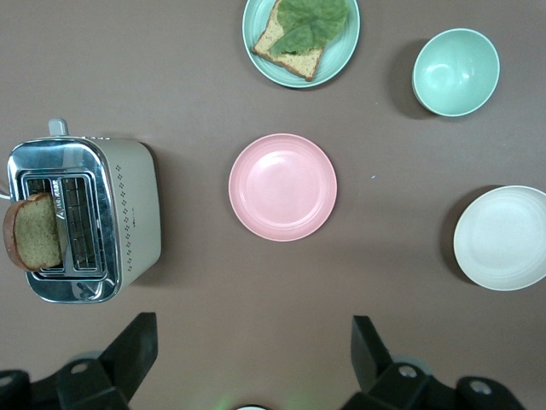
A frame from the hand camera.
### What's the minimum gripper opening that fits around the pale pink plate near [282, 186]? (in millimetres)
roughly 203 millimetres

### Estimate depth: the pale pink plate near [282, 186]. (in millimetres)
It's roughly 626 millimetres from the lens.

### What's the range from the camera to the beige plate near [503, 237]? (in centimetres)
Somewhere near 60.3 centimetres.

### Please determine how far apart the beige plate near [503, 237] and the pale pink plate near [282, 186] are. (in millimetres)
Straight line: 418 millimetres.

